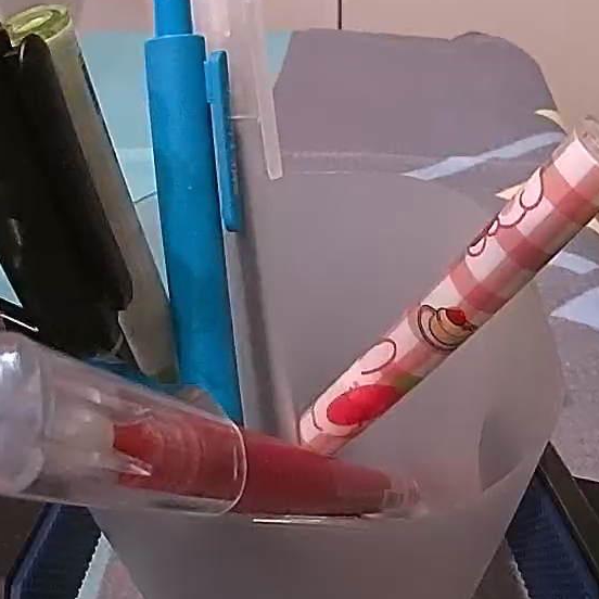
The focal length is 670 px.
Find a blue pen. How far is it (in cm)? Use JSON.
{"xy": [198, 202], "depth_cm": 10.3}
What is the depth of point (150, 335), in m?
0.096
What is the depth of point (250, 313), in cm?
10.8
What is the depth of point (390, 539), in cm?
7.8
